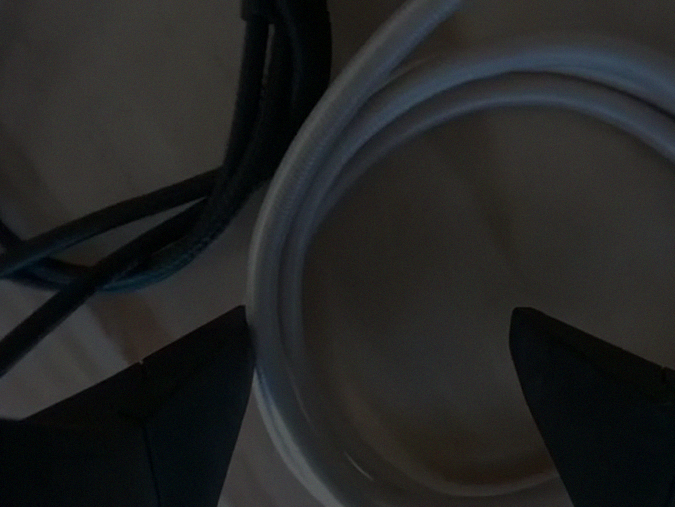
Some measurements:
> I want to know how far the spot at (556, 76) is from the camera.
99 millimeters
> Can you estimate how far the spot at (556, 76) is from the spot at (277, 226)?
69 millimeters
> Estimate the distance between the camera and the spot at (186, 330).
122 millimeters
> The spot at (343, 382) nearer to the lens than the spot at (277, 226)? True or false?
false
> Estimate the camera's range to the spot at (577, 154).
111 millimeters
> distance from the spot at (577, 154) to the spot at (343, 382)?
83 millimeters
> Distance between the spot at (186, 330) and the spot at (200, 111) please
56 millimeters
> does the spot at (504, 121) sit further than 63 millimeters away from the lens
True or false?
true
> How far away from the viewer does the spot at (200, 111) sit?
111 millimeters
